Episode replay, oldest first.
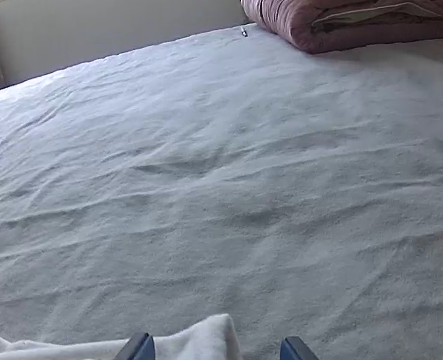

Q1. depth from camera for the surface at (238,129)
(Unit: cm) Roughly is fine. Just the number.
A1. 45

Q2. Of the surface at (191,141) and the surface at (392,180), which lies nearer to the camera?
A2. surface at (392,180)

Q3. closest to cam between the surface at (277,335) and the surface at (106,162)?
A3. surface at (277,335)

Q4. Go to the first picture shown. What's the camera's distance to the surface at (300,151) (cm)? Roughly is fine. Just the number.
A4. 37

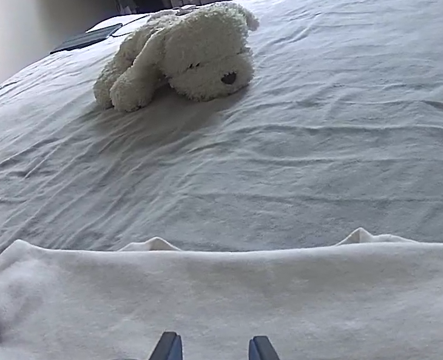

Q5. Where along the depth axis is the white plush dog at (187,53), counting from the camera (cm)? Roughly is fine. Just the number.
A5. 56

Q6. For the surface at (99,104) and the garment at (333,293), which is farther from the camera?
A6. surface at (99,104)

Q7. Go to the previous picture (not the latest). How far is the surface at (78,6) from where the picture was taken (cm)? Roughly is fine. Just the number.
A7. 227

